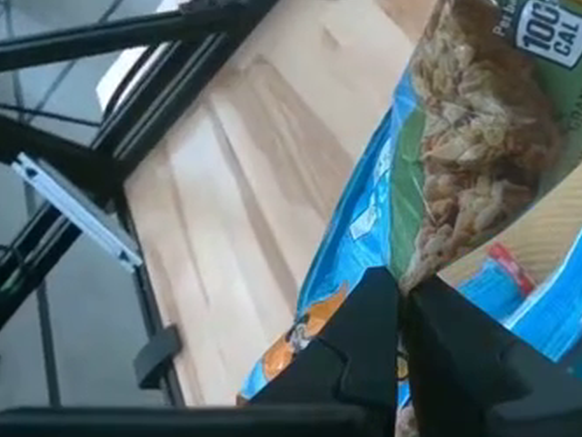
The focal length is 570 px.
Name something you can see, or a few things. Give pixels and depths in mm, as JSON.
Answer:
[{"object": "wrapper", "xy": [436, 249], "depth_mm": 98}]

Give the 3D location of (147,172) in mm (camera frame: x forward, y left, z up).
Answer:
(599, 146, 48)

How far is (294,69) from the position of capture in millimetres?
490

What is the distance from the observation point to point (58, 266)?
68.1cm

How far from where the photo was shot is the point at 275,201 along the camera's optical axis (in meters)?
0.461

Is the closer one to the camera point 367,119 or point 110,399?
point 367,119

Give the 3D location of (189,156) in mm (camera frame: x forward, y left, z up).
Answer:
(557, 96, 60)

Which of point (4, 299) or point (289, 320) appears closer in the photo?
point (289, 320)

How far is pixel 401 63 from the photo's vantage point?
16.18 inches

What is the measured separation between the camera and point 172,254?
0.534 m

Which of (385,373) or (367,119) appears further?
(367,119)

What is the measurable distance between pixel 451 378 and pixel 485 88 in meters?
0.050

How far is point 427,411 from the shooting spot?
82mm

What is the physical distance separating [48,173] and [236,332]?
9.87 inches

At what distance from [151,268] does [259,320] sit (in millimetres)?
159

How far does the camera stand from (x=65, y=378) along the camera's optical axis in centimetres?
213.7

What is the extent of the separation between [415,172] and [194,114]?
0.495m

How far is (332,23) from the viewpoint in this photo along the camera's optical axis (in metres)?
0.473
